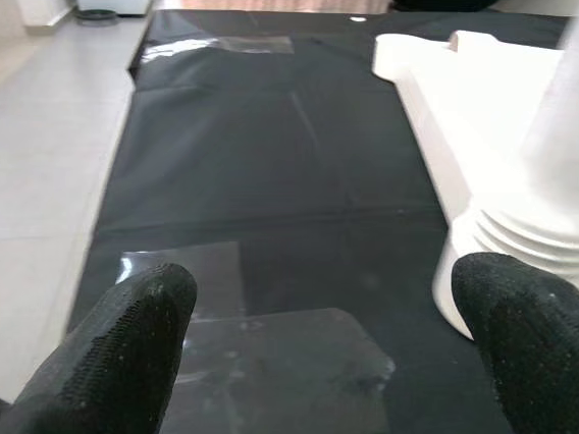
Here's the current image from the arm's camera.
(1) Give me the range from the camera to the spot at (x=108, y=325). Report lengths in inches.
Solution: approximately 2.8 inches
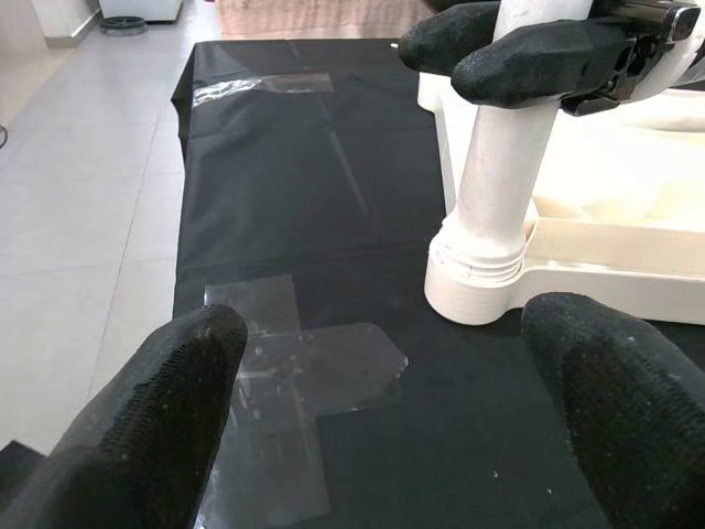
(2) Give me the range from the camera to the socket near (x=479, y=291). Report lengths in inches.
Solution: approximately 10.5 inches
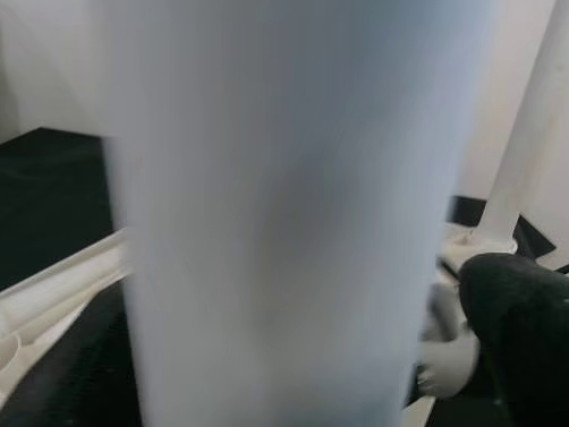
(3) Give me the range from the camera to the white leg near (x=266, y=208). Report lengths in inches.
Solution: approximately 2.3 inches
